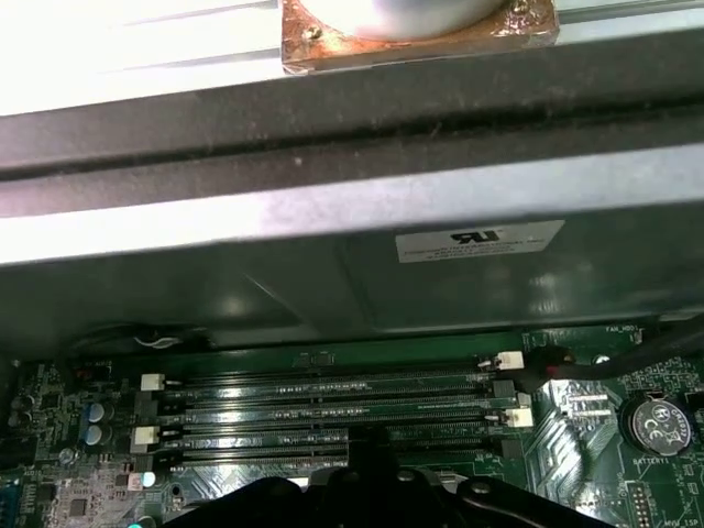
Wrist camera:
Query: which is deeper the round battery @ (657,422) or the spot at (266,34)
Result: spot at (266,34)
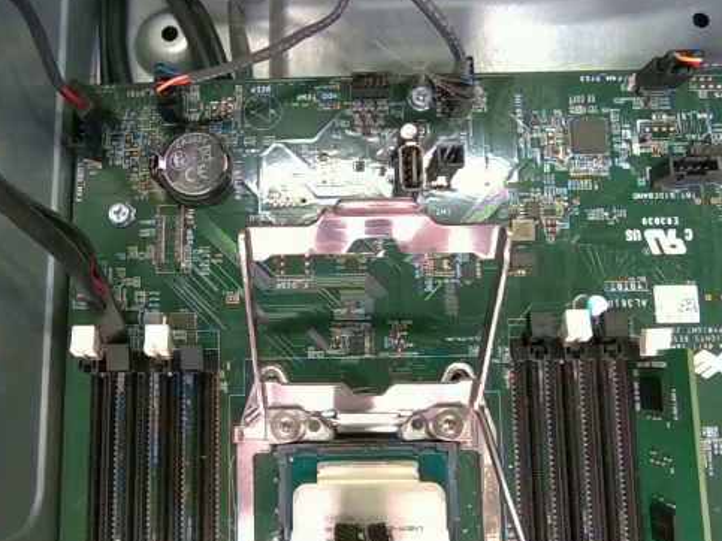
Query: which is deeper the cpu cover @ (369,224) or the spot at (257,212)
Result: spot at (257,212)
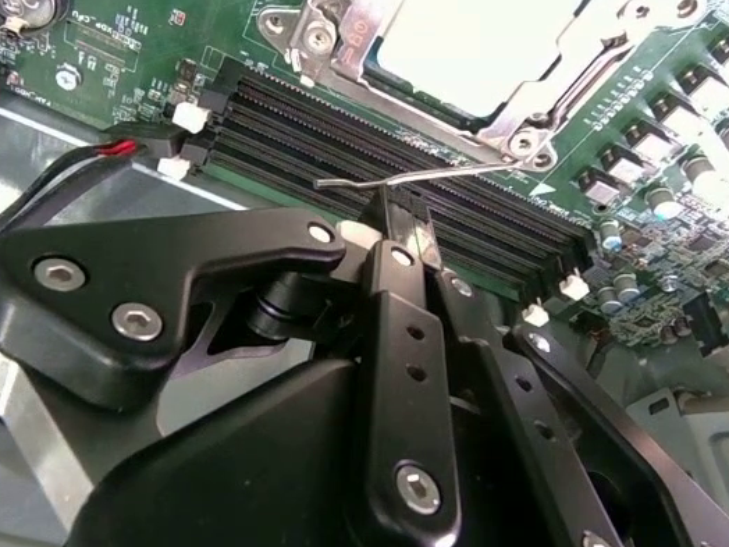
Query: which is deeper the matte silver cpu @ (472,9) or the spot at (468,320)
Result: matte silver cpu @ (472,9)
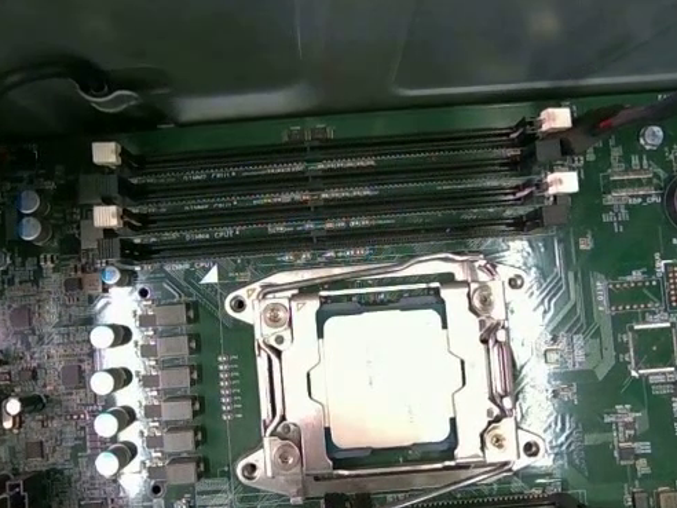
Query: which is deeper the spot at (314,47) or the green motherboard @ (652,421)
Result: green motherboard @ (652,421)
